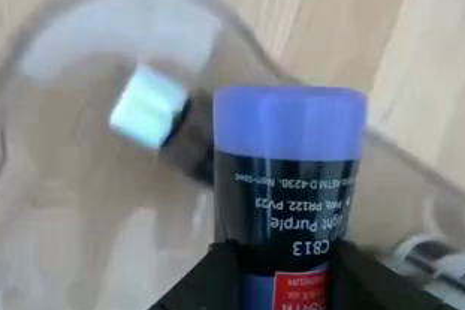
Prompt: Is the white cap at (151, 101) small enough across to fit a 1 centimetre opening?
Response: nope

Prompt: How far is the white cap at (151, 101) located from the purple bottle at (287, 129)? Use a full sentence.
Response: The purple bottle at (287, 129) lies at a distance from the white cap at (151, 101) of about 9.4 centimetres.

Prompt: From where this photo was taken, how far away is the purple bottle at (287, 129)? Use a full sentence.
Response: The z-distance from the camera to the purple bottle at (287, 129) is 8.7 centimetres.

